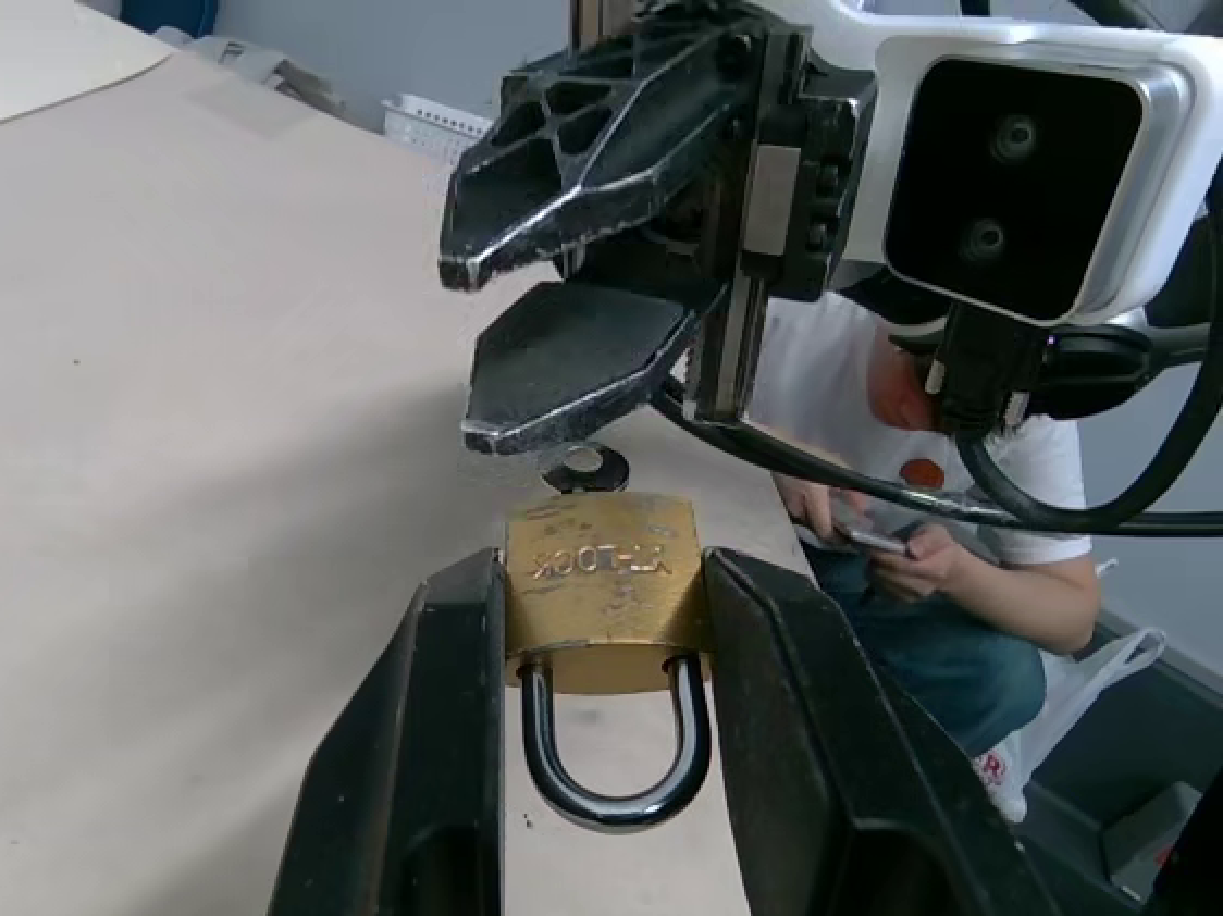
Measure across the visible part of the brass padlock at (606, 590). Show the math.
Real span ≈ 2.5 cm
Edge pixels: (604, 492), (609, 692)
Apparent span = sqrt((609 - 604)^2 + (692 - 492)^2) = 200 px
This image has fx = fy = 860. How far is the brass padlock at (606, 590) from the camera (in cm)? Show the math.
Depth = focal length * real span / apparent span = 860 * 2.5 / 200 = 10.8 cm
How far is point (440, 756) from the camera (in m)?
0.068
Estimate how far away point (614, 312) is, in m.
0.149
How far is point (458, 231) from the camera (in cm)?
9.8
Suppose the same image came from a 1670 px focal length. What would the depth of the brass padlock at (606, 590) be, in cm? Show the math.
Depth = focal length * real span / apparent span = 1670 * 2.5 / 200 = 20.9 cm
